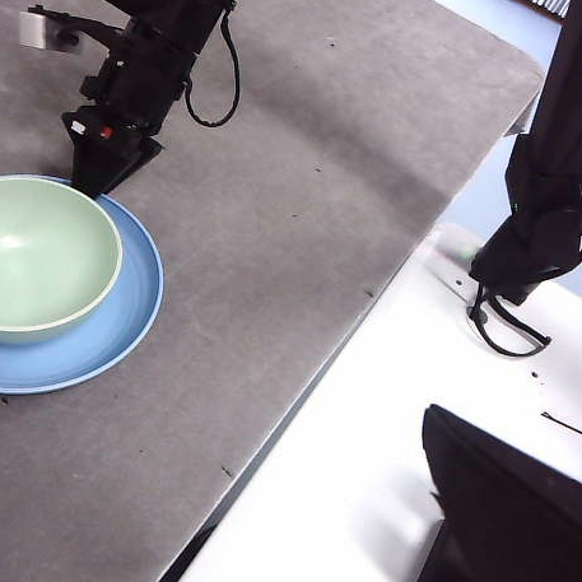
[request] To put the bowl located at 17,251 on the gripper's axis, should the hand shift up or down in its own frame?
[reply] Down
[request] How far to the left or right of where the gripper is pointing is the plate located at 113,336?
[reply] Left by 0.074 m
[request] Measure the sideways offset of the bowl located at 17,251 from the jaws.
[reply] Left by 0.157 m
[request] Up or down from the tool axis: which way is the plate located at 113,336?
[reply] Down
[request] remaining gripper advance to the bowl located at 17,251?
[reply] 0.342 m
